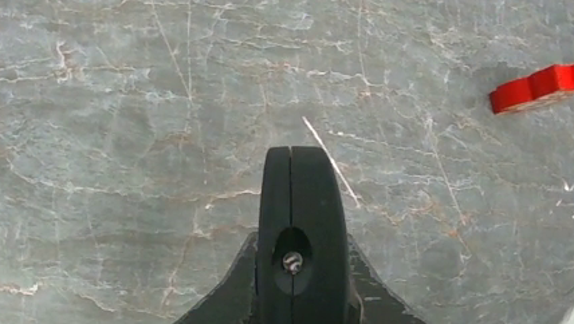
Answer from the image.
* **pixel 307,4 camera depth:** 39.5 cm
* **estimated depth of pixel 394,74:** 41.4 cm
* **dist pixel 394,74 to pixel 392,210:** 10.0 cm
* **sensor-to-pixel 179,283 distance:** 32.4 cm
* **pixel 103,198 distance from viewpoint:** 31.7 cm
